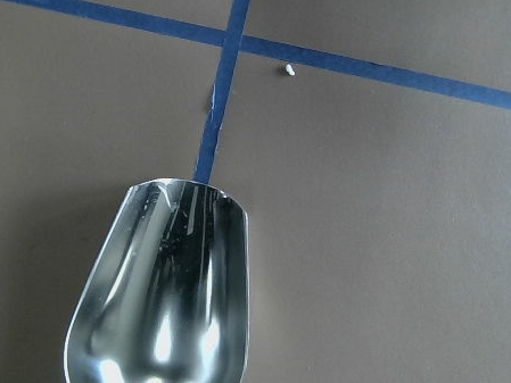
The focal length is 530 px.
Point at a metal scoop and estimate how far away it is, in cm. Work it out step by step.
Location: (159, 332)
Edge pixels: (67, 336), (247, 336)
Span in pixels = 247 − 67 = 180 px
Physical span ≈ 9.9 cm
Depth = focal length × physical span / span in pixels = 530 × 9.9 / 180 = 29.1 cm
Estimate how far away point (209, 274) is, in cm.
30.6
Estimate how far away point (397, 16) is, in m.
0.322
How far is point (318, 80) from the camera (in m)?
0.323
